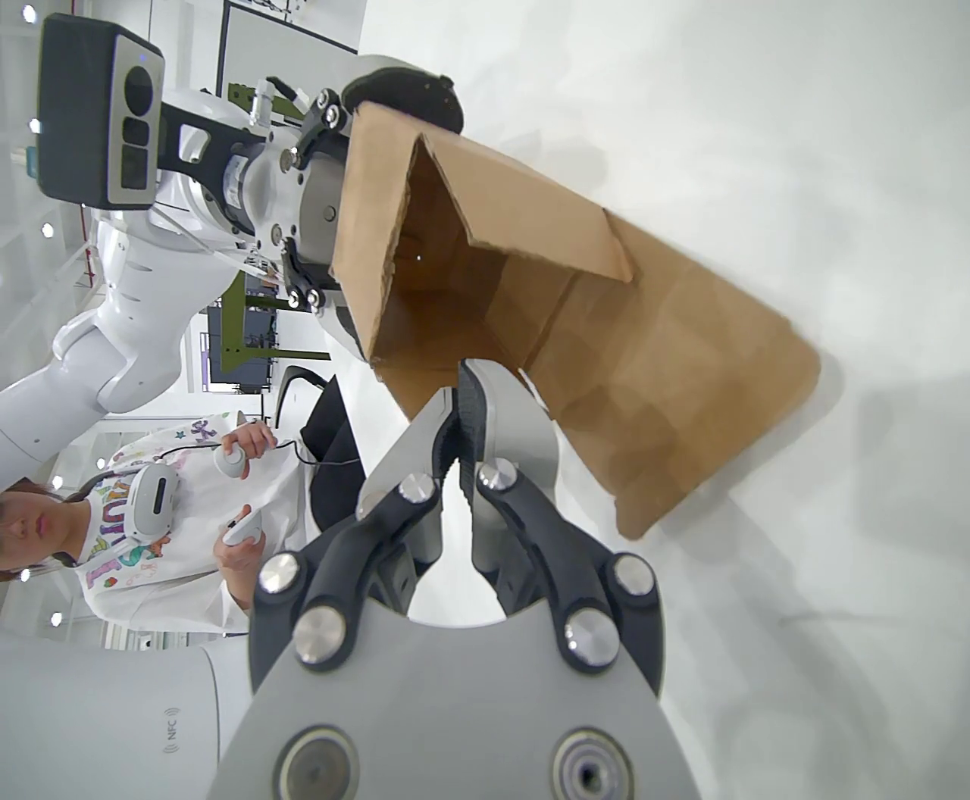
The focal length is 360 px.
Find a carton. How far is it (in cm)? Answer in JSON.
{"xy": [667, 357], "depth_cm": 12.0}
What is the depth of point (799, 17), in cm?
8.7
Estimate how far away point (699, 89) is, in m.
0.11
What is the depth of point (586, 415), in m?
0.15
